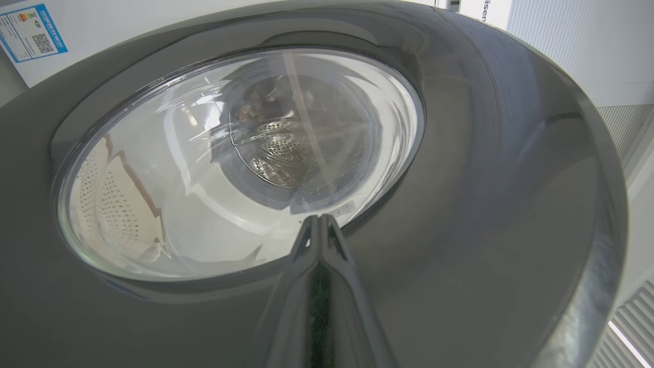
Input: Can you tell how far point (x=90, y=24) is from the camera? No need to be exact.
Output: 33 centimetres.
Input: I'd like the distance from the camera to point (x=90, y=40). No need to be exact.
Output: 34 centimetres.
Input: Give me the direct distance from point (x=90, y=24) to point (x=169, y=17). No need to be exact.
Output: 12 centimetres.
